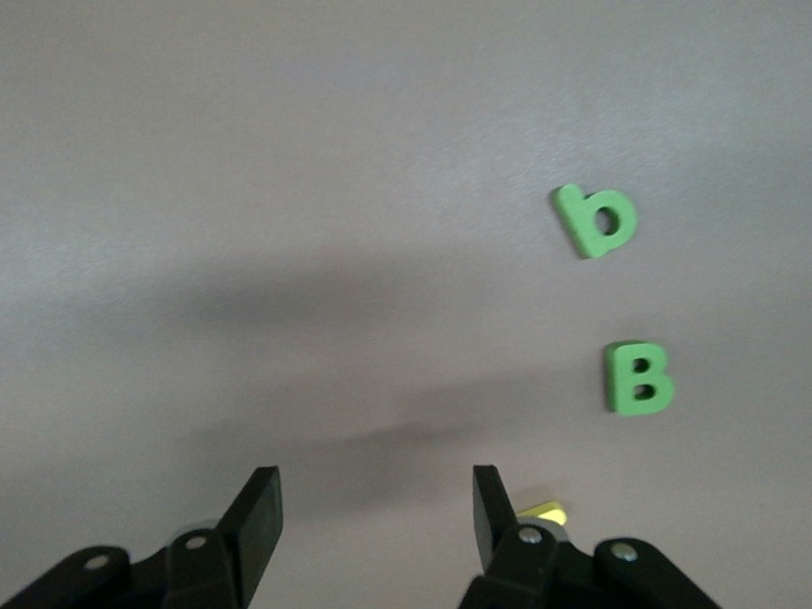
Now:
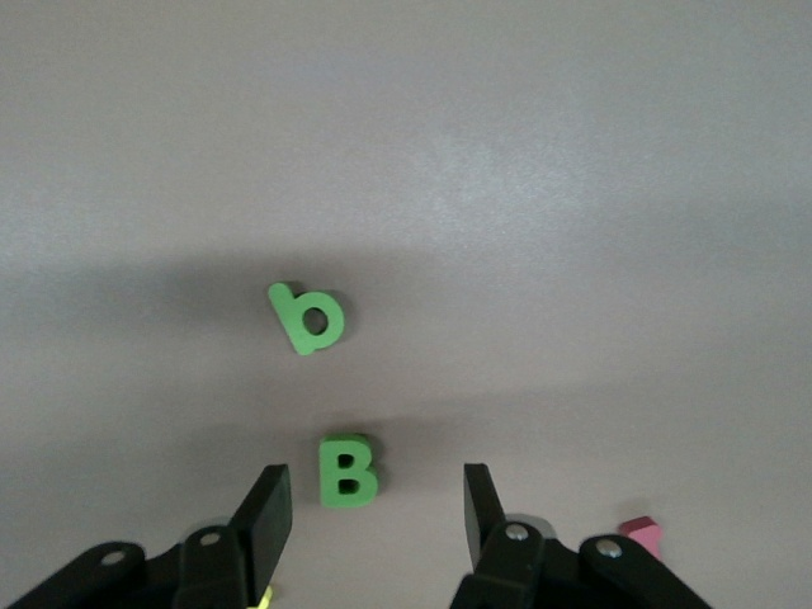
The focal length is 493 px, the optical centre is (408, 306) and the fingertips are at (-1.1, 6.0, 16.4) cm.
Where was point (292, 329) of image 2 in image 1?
[583, 231]
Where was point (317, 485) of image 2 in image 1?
[612, 393]
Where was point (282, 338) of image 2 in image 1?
[571, 244]
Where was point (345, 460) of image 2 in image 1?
[640, 364]
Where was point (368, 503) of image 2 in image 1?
[664, 407]
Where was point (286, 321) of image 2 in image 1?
[576, 224]
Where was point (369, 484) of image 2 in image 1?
[666, 387]
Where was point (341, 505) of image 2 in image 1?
[637, 412]
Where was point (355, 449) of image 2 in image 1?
[650, 352]
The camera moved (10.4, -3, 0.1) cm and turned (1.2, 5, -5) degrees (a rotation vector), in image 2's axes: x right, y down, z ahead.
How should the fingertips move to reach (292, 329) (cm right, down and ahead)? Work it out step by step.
In image 1: (583, 231)
Lens distortion: small
Without the rotation = (583, 231) rotated by (-1.2, -5, 5) degrees = (541, 257)
Shift in x = 541 − 292 = 249 px
Pixels from centre = 541 − 408 = 133 px
Depth = (focal length × move right − pixels from centre × move ahead) / shift = (493 × 10.4 − 133 × 0.1) / 249 = (5127.2 − 13.3) / 249 = 5113.9 / 249 = 20.5 cm
Right of the camera = (x − centre x) × depth / focal length = (292 − 408) × 20.5 / 493 = -4.8 cm
Down from the camera = (y − centre y) × depth / focal length = (329 − 306) × 20.5 / 493 = 1.0 cm
From the fingertips = (right, down, depth) − fingertips = (-4.8, 1.0, 20.5) − (-1.1, 6.0, 16.4) = (-3.7, -5.0, 4.1) cm
Between the fingers? no
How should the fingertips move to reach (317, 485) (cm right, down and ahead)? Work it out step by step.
In image 1: (612, 393)
Lens distortion: small
Without the rotation = (612, 393) rotated by (-1.2, -5, 5) degrees = (556, 416)
Shift in x = 556 − 317 = 239 px
Pixels from centre = 556 − 408 = 148 px
Depth = (focal length × move right − pixels from centre × move ahead) / shift = (493 × 10.4 − 148 × 0.1) / 239 = (5127.2 − 14.8) / 239 = 5112.4 / 239 = 21.4 cm
Right of the camera = (x − centre x) × depth / focal length = (317 − 408) × 21.4 / 493 = -4.0 cm
Down from the camera = (y − centre y) × depth / focal length = (485 − 306) × 21.4 / 493 = 7.8 cm
From the fingertips = (right, down, depth) − fingertips = (-4.0, 7.8, 21.4) − (-1.1, 6.0, 16.4) = (-2.9, 1.8, 5.0) cm
Between the fingers? no
